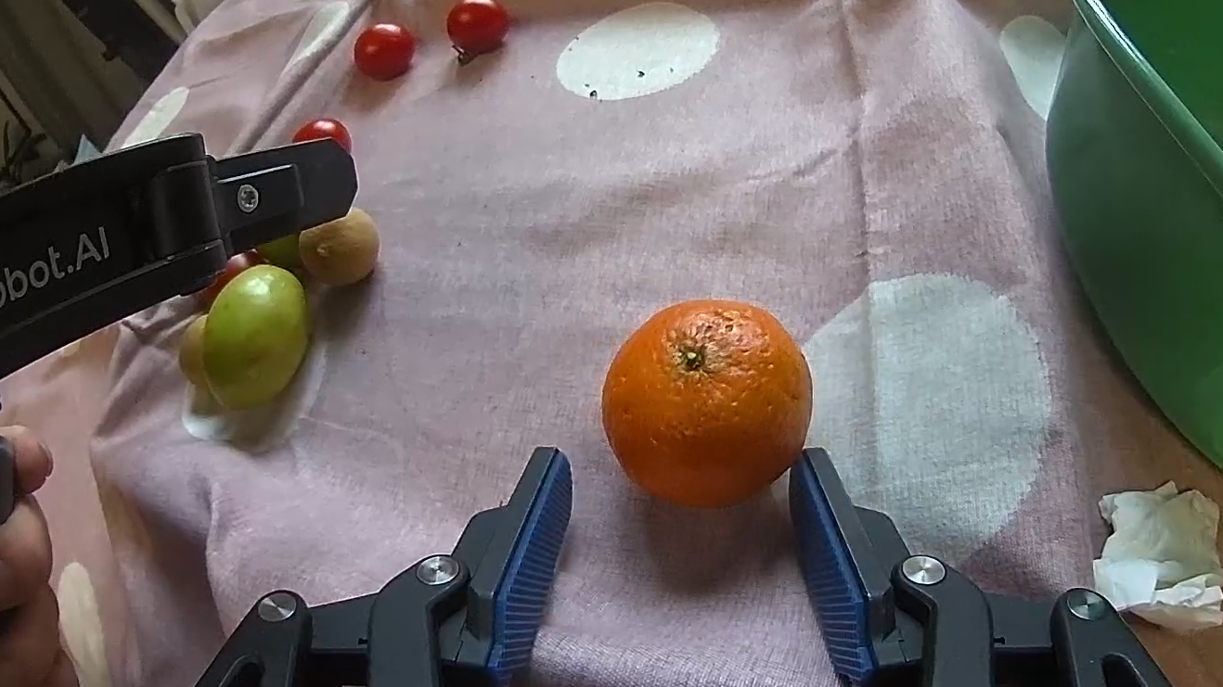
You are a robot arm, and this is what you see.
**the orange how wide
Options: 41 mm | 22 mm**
41 mm

